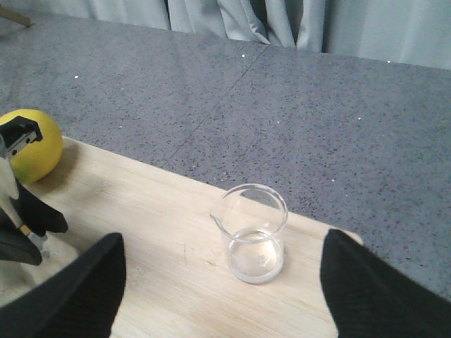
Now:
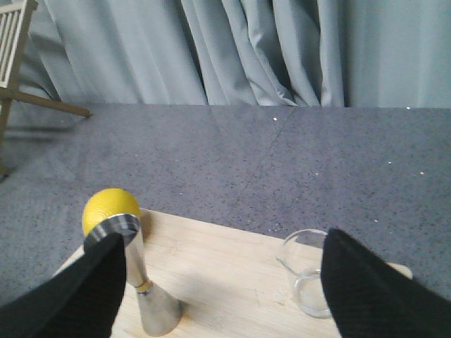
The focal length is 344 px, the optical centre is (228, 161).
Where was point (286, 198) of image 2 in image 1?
[240, 145]
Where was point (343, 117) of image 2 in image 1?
[318, 63]
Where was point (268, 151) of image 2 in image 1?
[229, 91]
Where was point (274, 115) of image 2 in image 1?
[243, 52]
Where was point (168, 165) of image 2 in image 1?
[112, 93]
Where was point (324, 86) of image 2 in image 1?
[303, 24]
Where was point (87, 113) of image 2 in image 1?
[26, 22]
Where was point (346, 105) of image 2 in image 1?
[323, 50]
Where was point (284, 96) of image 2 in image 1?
[257, 31]
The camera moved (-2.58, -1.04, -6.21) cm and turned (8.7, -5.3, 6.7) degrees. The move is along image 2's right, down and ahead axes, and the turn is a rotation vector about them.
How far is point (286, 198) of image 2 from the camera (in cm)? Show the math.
Same point in image 1: (240, 145)
Lens distortion: small
Without the rotation = (240, 145) rotated by (-8.7, 5.3, -6.7) degrees = (273, 194)
Parallax in x = 273 − 286 = -13 px
Pixels from centre = 273 − 228 = 45 px
Depth = (focal length × move right − pixels from centre × move ahead) / parallax = (344 × (-2.58) − 45 × (-6.21)) / (-13) = (-887.52 − (-279.45)) / (-13) = -608.07 / (-13) = 46.8 cm
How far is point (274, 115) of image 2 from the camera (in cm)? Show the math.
Same point in image 1: (243, 52)
Lens distortion: small
Without the rotation = (243, 52) rotated by (-8.7, 5.3, -6.7) degrees = (264, 104)
Parallax in y = 104 − 115 = -11 px
Pixels from centre = 104 − 161 = -57 px
Depth = (focal length × move down − pixels from centre × move ahead) / parallax = (344 × (-1.04) − (-57) × (-6.21)) / (-11) = (-357.76 − 353.97) / (-11) = -711.73 / (-11) = 64.7 cm
